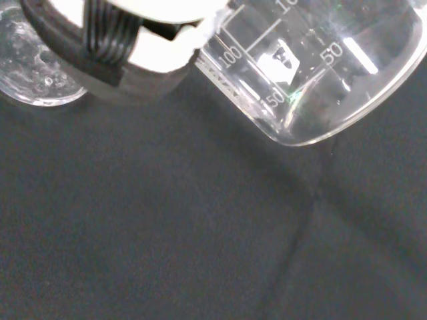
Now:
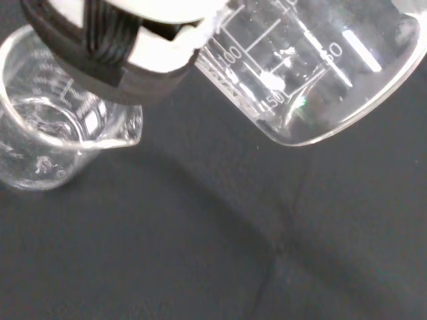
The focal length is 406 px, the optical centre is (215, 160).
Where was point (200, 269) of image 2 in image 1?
[230, 210]
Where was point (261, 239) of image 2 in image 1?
[297, 181]
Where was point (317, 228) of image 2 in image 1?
[359, 173]
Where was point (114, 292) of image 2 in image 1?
[134, 228]
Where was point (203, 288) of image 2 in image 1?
[233, 230]
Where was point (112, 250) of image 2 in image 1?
[131, 182]
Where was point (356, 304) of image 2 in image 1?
[399, 257]
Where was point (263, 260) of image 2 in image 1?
[300, 204]
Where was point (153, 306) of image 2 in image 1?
[177, 246]
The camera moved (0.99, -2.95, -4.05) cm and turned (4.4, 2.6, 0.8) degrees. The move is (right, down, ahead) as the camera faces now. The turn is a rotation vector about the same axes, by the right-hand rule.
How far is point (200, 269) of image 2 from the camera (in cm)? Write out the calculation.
In image 1: (230, 210)
Lens distortion: small
Corrected for the turn = (230, 210) rotated by (-4.4, -2.6, -0.8) degrees = (213, 242)
Shift in y = 242 − 269 = -27 px
Pixels from centre = 242 − 160 = 82 px
Depth = (focal length × move down − pixels from centre × move ahead) / shift = (406 × (-2.95) − 82 × (-4.05)) / (-27) = (-1197.7 − (-332.1)) / (-27) = -865.6 / (-27) = 32.1 cm
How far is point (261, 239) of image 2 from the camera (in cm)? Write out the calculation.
In image 1: (297, 181)
Lens distortion: small
Corrected for the turn = (297, 181) rotated by (-4.4, -2.6, -0.8) degrees = (279, 211)
Shift in y = 211 − 239 = -28 px
Pixels from centre = 211 − 160 = 51 px
Depth = (focal length × move down − pixels from centre × move ahead) / shift = (406 × (-2.95) − 51 × (-4.05)) / (-28) = (-1197.7 − (-206.55)) / (-28) = -991.15 / (-28) = 35.4 cm
